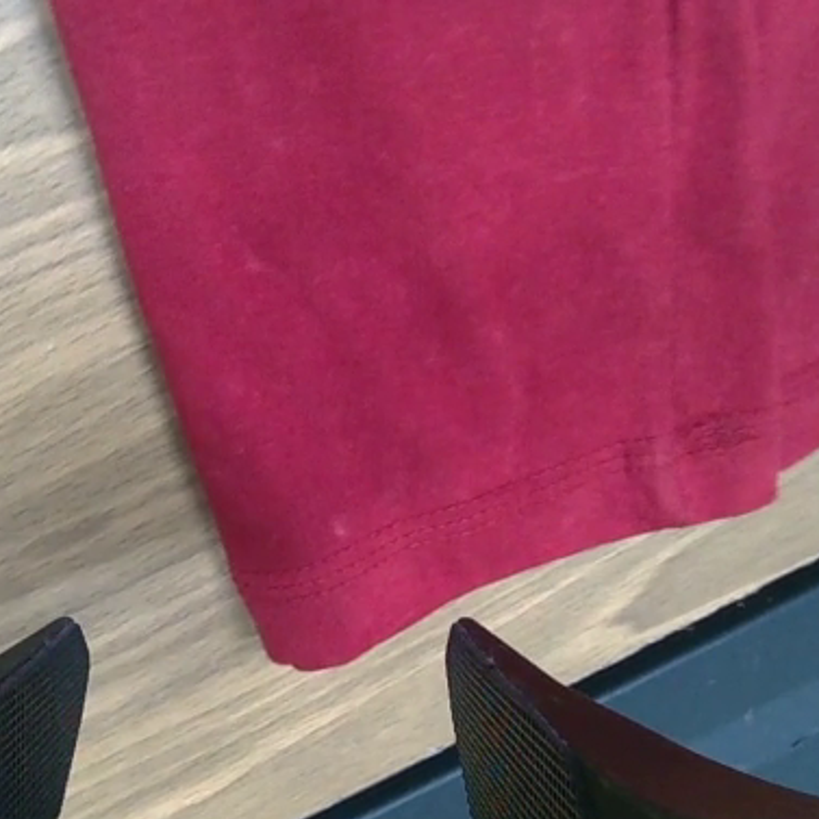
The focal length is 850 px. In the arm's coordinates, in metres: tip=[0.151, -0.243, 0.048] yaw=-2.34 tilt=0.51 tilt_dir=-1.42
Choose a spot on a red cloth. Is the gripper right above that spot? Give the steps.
Red cloth: pixel (511, 283)
Spot straight below the gripper: (208, 542)
Gap right in the image ≈ 0.064 m
Gap up in the image ≈ 0.051 m
Image right, in the arm's axes = (cos(yaw), sin(yaw)) = (cos(-2.34), sin(-2.34)) = (-0.696, -0.718)
Image up, in the arm's axes = (-sin(yaw), cos(yaw)) = (0.718, -0.696)
Move = gap right * image right + gap up * image up = 0.064 * (-0.696, -0.718) + 0.051 * (0.718, -0.696) = (-0.008, -0.081) m
New position = tip + move = (0.151, -0.243) + (-0.008, -0.081) = (0.143, -0.324) m
Distance to move = sqrt((-0.008)^2 + (-0.081)^2) = 0.081 m
Lined up (within 0.02 m)? 0.081 >= 0.02, so no
